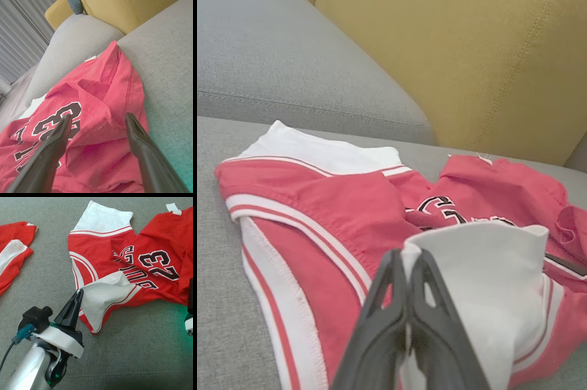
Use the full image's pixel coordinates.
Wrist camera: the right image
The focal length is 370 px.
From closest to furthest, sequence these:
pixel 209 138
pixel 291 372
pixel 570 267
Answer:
pixel 291 372
pixel 570 267
pixel 209 138

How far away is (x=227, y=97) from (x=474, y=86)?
0.415m

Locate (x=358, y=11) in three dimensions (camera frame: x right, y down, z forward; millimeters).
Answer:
(-93, -530, 1114)

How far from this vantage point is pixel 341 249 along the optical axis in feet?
0.684

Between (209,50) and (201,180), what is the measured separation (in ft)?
1.212

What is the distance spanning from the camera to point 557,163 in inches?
31.97

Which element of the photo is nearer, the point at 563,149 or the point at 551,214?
the point at 551,214

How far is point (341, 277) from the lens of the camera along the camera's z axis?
194 mm

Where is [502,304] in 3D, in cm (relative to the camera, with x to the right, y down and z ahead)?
(4.1, 4.0, 13.1)

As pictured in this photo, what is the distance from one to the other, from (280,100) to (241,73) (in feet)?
0.206

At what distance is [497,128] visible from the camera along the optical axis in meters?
0.686

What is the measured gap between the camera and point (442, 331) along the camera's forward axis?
71mm

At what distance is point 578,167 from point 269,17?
0.743 metres

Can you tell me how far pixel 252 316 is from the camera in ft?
0.594

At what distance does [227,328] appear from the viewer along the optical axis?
17.2 centimetres

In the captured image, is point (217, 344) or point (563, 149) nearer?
point (217, 344)

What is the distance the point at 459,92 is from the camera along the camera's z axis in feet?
2.355
